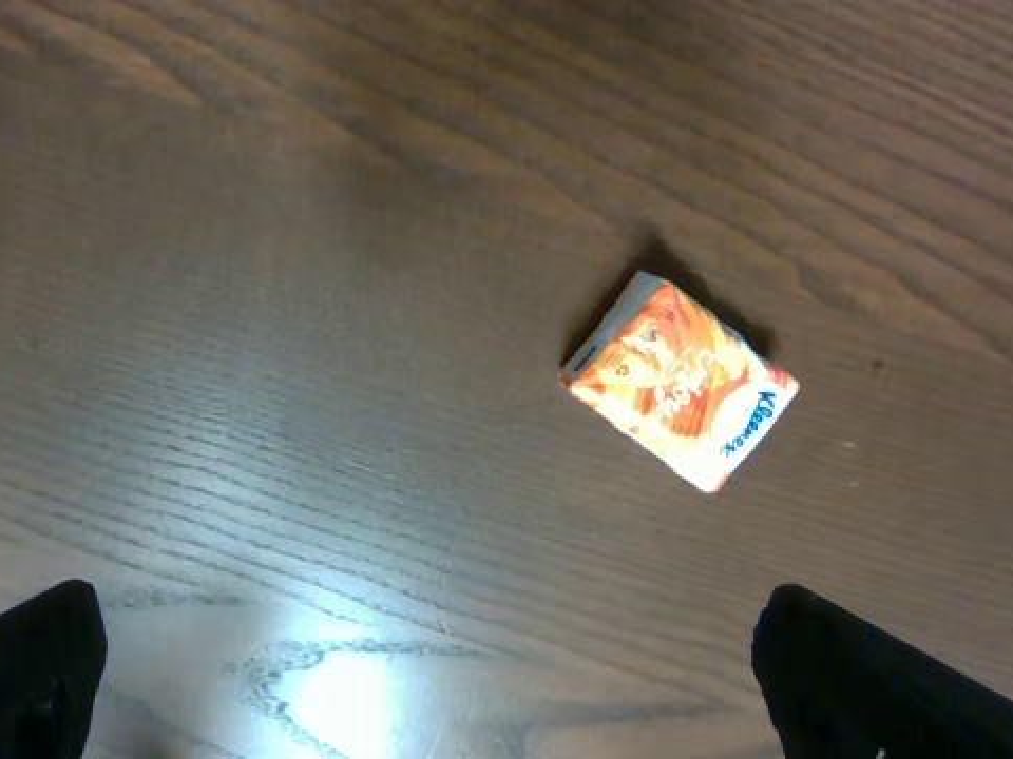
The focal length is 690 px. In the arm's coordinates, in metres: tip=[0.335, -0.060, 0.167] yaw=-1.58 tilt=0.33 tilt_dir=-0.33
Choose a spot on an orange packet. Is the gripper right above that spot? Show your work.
Orange packet: at (665, 370)
Going straight down, the gripper lands at: (375, 403)
Error right in the image ≈ 0.103 m
Error up in the image ≈ 0.018 m
Image right, in the arm's axes = (cos(yaw), sin(yaw)) = (cos(-1.58), sin(-1.58)) = (-0.009, -1.000)
Image up, in the arm's axes = (-sin(yaw), cos(yaw)) = (1.000, -0.009)
Move = error right · image right + error up · image up = 0.103 · (-0.009, -1.000) + 0.018 · (1.000, -0.009) = (0.017, -0.103) m
Goal = tip + move = (0.335, -0.060) + (0.017, -0.103) = (0.352, -0.163) m
Distance to move = √(0.017² + (-0.103)²) = 0.104 m
Lined up (within 0.02 m)? 0.104 ≥ 0.02, so no
